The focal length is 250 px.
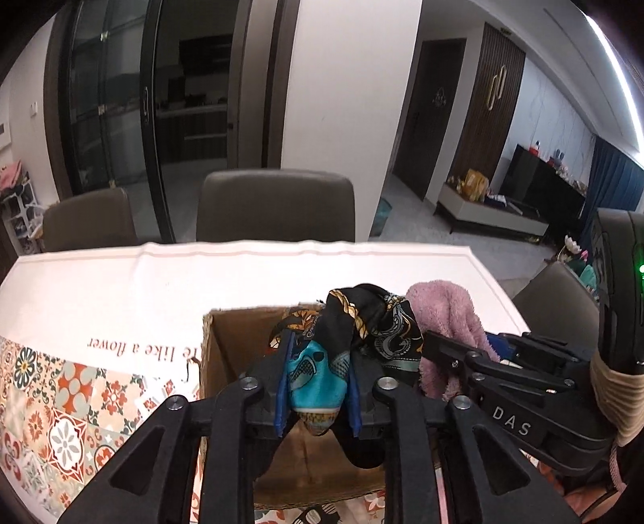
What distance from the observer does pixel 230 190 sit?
0.509m

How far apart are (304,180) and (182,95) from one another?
3.320 metres

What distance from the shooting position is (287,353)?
0.299 feet

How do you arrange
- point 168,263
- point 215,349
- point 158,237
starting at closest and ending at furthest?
1. point 215,349
2. point 168,263
3. point 158,237

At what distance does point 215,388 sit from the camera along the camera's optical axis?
0.527 ft

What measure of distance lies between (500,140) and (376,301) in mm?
2977

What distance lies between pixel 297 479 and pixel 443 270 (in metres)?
0.498

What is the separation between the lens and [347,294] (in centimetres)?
10.4

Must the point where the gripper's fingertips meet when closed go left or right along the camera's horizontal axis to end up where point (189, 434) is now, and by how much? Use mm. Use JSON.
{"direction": "left", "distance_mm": 37}

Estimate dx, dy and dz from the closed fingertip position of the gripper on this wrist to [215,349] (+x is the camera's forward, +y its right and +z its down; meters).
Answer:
(0.052, -0.084, 0.026)

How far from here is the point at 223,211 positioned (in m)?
0.519

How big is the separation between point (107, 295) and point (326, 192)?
0.522m

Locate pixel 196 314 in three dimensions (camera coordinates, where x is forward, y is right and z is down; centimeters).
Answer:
(35.2, -19.2, 6.3)

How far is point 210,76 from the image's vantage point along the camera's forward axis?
7.228 feet

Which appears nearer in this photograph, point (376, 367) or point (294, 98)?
point (376, 367)

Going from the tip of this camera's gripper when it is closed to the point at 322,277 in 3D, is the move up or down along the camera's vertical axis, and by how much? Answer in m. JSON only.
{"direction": "up", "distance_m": 0.029}

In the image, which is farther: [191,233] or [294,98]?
[191,233]

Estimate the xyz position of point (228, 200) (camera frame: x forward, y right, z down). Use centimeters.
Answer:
(51.5, -20.5, -16.6)

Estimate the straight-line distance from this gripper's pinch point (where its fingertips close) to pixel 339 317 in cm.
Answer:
4.0

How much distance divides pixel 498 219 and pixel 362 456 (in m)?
2.847

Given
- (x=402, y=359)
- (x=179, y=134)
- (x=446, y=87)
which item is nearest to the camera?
(x=402, y=359)

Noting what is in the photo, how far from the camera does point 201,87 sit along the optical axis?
2.284 meters

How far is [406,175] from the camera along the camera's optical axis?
2.979m

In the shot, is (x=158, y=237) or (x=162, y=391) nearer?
(x=162, y=391)

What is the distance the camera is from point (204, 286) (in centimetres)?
39.7

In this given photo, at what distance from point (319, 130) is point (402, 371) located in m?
1.236

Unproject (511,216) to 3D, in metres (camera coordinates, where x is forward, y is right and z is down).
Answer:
(2.094, 2.150, -0.646)
